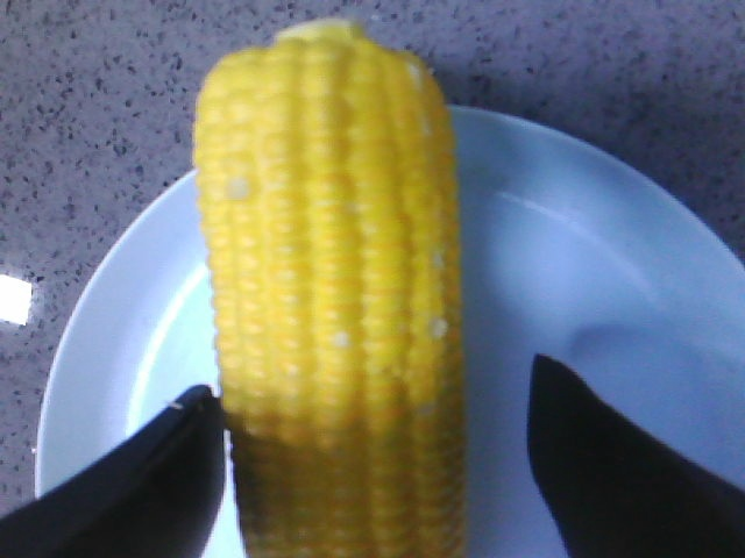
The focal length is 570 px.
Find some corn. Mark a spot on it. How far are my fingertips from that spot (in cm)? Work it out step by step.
Where the fingertips would meet: pixel (383, 422), depth: about 11.7 cm
Corn: pixel (324, 157), depth: about 9.5 cm
Ahead = object depth - fingertip depth = 9.5 - 11.7 = -2.2 cm
Right of the fingertips: about -1.0 cm
Down from the fingertips: about -5.0 cm
Distance = sqrt(ahead^2 + right^2 + down^2) = sqrt((-2.2)^2 + (-1.0)^2 + (-5.0)^2) = 5.6 cm
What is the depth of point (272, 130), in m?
0.095
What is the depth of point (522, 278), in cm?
14.4
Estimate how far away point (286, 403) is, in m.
0.102
